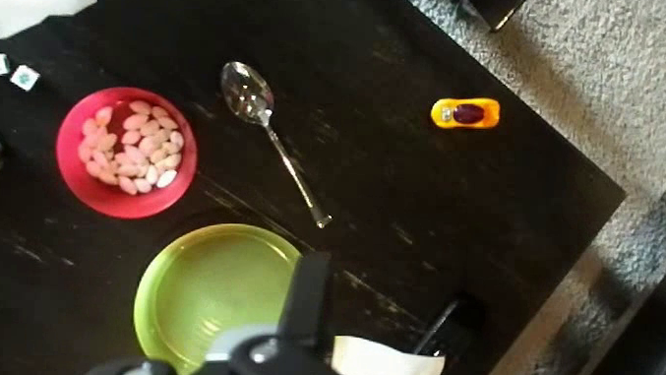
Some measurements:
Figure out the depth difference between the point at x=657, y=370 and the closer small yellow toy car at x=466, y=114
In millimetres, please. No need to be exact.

That's about 266 mm.

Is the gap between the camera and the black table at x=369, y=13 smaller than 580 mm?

nope

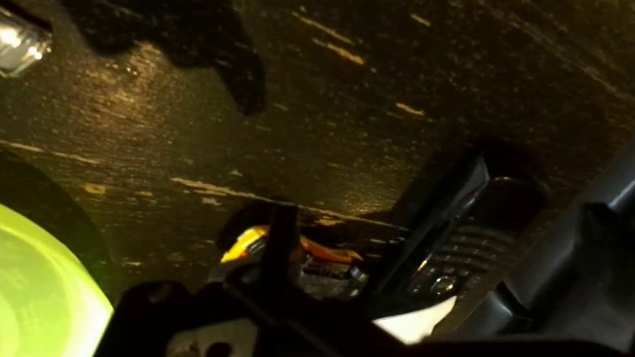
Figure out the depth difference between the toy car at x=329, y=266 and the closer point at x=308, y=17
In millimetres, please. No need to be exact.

That's about 75 mm.

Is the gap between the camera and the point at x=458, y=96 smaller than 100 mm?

nope

